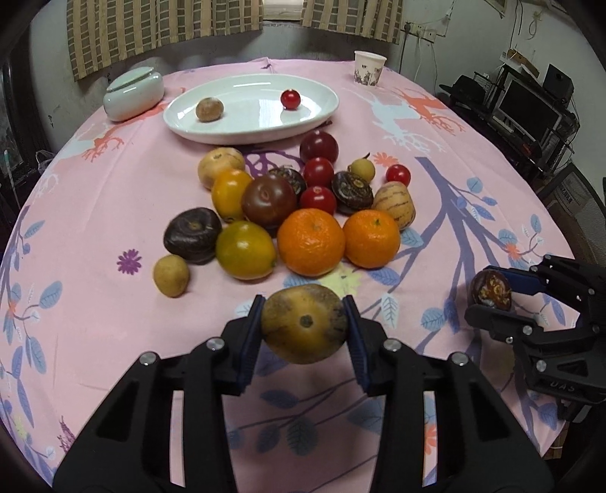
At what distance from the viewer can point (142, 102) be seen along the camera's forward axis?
0.306 metres

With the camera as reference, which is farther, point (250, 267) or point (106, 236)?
point (106, 236)

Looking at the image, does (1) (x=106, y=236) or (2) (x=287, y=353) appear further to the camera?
(1) (x=106, y=236)

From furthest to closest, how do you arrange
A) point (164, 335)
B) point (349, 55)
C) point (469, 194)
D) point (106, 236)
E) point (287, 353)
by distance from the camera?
point (349, 55)
point (469, 194)
point (106, 236)
point (164, 335)
point (287, 353)

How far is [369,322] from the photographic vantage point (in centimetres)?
9.4

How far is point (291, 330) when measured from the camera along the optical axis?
0.093m

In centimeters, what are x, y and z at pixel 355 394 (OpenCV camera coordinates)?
(3.3, 9.5, 11.8)

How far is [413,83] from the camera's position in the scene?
51.4 cm

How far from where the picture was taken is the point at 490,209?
0.233 meters

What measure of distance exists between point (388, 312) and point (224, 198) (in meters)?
0.150

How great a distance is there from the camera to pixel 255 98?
335 mm

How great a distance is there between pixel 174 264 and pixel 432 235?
223mm

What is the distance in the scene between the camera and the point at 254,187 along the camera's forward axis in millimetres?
157

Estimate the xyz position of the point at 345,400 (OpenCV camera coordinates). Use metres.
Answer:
(0.026, 0.097, 0.116)

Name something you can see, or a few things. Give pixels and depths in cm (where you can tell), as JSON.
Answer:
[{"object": "white oval plate", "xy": [242, 125]}, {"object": "paper cup", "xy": [369, 68], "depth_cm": 38.4}, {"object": "brown fruit", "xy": [209, 109], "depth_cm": 26.5}, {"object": "pale green lidded jar", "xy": [133, 95], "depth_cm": 28.1}, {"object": "red cherry tomato", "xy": [291, 99], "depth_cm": 29.5}, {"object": "yellow-brown round fruit", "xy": [305, 326], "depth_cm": 9.4}]

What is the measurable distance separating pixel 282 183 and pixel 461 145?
35.4cm

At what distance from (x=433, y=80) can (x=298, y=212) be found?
4.868 feet

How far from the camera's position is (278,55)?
827 mm
